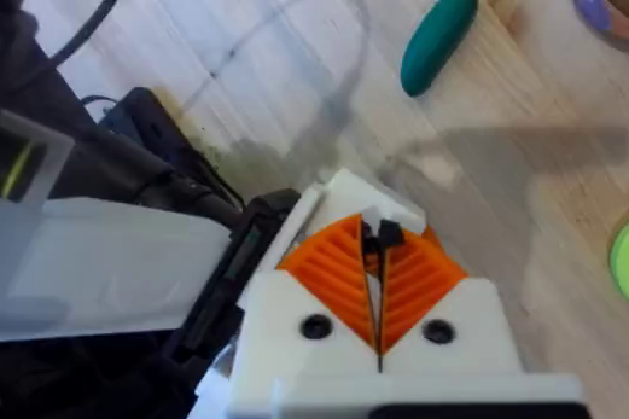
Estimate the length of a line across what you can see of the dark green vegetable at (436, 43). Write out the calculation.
Actual size ≈ 3.4 cm
Edges: (416, 29), (452, 54)
Apparent size = √((452 - 416)² + (54 - 29)²) = 44 px
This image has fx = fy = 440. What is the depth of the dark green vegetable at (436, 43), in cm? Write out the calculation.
Depth = focal length × actual size / apparent size = 440 × 3.4 / 44 = 34.0 cm
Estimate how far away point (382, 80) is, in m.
0.38
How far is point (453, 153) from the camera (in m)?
0.38
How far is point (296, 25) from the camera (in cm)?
38.8
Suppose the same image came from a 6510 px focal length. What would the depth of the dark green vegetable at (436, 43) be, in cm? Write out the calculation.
Depth = focal length × actual size / apparent size = 6510 × 3.4 / 44 = 503.0 cm
